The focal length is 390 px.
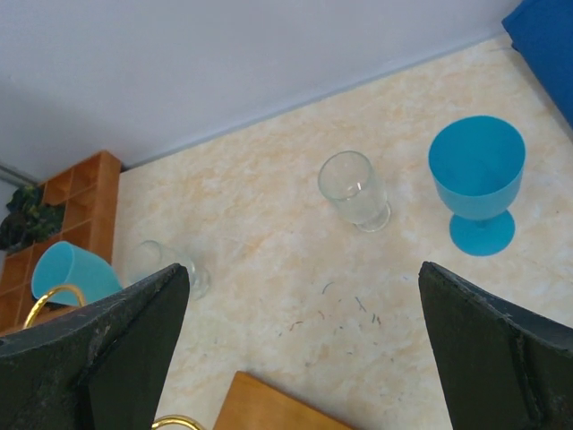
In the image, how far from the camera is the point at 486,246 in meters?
0.45

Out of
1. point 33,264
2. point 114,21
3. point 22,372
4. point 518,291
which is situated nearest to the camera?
point 22,372

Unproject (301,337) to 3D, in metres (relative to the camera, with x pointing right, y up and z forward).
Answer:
(0.020, -0.163, 0.516)

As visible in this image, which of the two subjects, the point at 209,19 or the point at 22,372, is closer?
the point at 22,372

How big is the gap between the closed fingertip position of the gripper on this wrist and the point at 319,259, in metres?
0.41

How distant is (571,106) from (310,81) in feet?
1.32

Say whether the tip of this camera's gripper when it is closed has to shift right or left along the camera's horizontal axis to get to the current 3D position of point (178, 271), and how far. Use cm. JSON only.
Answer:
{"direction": "left", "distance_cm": 4.5}

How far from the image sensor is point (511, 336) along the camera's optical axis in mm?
80

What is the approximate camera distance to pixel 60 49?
0.64m

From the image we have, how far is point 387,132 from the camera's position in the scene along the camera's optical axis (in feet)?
1.94

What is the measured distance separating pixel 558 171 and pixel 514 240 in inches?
4.09

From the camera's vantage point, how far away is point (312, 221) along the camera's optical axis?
0.59 meters

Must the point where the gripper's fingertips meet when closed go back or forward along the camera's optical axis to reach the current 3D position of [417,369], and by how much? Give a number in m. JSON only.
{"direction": "forward", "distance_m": 0.283}

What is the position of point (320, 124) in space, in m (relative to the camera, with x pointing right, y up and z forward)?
(0.059, 0.156, 0.664)

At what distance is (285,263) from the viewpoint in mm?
577

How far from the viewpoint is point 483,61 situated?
561mm

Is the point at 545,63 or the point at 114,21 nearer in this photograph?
the point at 545,63

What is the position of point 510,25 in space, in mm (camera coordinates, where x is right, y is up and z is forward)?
(311, 263, 513)

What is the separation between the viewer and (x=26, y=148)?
0.85 metres

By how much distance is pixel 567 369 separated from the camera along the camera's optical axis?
0.201 feet

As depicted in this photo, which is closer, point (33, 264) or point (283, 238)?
point (283, 238)

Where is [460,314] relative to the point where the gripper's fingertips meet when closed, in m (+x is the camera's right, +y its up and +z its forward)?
(0.043, -0.007, -0.042)

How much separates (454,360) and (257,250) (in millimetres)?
510

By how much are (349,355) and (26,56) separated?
682 millimetres

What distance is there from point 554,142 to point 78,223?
0.82 meters

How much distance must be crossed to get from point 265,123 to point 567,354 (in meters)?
0.70

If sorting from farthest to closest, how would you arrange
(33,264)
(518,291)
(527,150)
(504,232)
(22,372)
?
(33,264)
(527,150)
(504,232)
(518,291)
(22,372)
